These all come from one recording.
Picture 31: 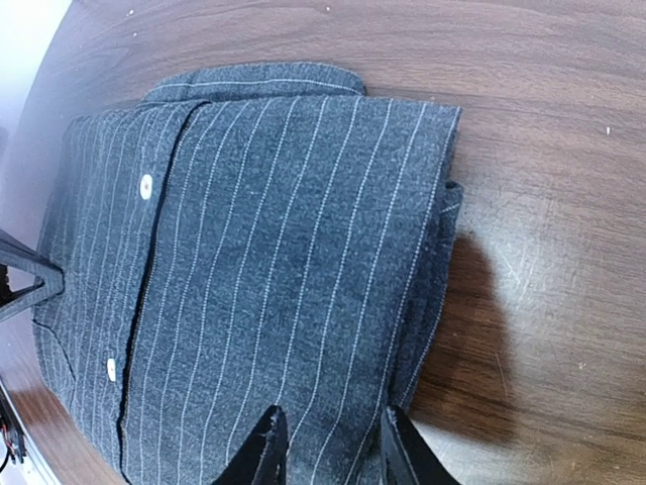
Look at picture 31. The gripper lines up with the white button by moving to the left.
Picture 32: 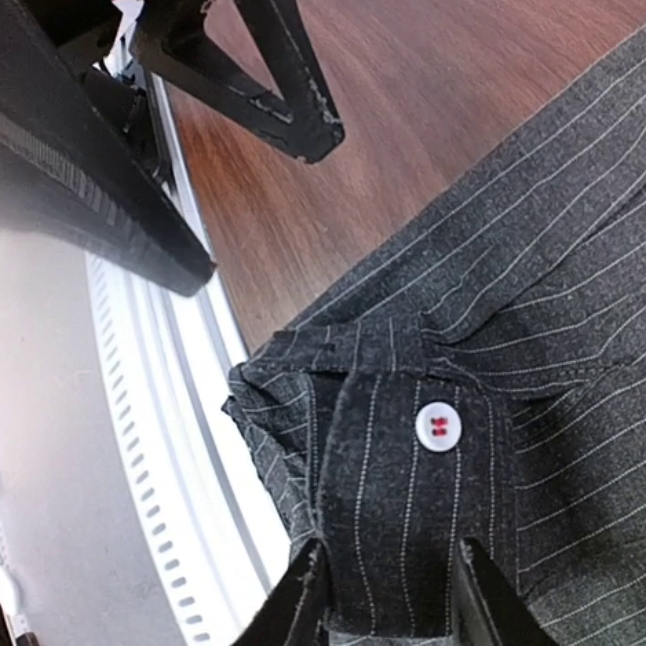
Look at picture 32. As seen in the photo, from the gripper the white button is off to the right.
